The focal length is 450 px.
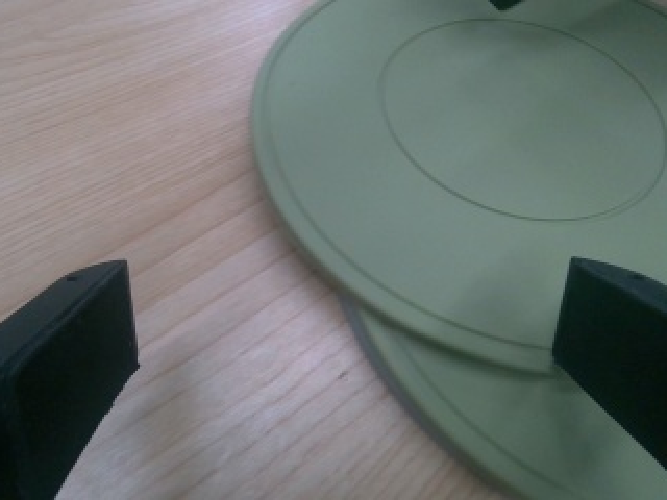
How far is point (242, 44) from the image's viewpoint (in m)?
0.170

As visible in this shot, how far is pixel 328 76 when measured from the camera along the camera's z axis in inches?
5.65

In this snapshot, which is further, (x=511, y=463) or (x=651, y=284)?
(x=511, y=463)

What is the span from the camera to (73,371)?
0.065 m

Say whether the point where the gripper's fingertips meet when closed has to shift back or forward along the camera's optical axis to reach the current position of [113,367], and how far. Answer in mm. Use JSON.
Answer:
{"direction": "back", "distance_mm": 38}

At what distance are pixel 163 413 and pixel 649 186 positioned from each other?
14.2 centimetres

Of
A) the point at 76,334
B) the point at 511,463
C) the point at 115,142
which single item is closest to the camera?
the point at 76,334

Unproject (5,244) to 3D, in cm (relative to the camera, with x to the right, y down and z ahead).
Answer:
(-9.4, -0.2, 12.2)

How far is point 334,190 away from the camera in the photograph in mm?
124

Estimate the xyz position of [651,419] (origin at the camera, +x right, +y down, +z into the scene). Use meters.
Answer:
(0.048, 0.026, 0.073)

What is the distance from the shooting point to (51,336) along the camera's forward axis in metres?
0.060

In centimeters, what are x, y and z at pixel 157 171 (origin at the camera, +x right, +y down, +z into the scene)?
(-5.5, -2.5, 13.8)

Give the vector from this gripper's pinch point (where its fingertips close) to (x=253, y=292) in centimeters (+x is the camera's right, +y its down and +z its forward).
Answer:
(-2.2, 0.4, 0.8)

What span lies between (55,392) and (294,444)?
5.9 cm

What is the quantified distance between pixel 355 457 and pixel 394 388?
0.060 ft

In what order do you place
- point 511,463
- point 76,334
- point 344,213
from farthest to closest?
point 344,213 > point 511,463 > point 76,334

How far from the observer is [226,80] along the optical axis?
0.524 ft

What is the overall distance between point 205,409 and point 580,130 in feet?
0.432

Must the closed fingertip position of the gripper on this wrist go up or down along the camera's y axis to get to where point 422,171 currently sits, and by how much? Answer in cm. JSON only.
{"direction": "up", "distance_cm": 2.9}

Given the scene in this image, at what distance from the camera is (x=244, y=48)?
169mm

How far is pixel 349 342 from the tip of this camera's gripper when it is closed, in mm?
17

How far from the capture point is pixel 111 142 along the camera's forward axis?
142 mm

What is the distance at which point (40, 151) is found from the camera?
0.453ft

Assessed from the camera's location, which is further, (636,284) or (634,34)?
(634,34)

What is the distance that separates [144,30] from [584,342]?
17.8 cm

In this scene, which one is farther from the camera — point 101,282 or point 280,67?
point 280,67
